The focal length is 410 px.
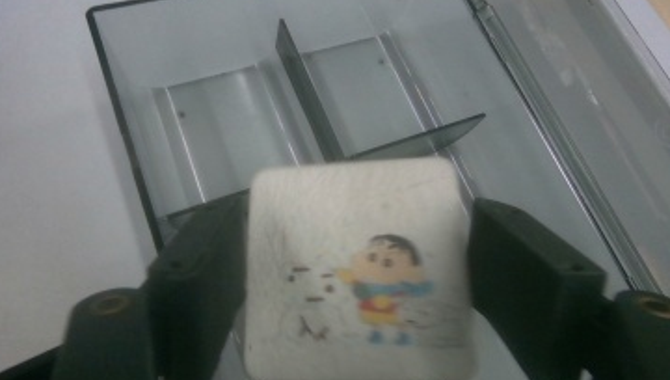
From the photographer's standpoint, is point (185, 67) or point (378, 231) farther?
point (185, 67)

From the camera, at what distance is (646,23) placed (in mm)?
226

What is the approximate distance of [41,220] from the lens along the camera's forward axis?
136 mm

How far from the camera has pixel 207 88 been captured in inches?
6.35

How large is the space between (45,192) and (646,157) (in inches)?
10.14

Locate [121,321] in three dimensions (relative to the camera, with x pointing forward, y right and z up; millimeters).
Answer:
(59, -32, -20)

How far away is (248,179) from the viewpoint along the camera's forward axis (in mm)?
154

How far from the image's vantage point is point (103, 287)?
134mm

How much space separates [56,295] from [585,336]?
14.8cm

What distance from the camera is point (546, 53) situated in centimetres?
20.3

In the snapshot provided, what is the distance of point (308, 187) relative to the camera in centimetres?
9.5

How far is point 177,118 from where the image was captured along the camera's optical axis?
0.156 meters

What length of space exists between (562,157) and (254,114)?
0.112 m

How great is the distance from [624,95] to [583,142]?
4.0cm

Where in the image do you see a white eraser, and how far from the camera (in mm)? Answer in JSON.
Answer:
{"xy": [356, 271], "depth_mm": 88}

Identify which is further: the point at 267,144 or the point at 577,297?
the point at 267,144

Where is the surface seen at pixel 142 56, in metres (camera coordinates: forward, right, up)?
(0.139, -0.067, 0.046)

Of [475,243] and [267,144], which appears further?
[267,144]
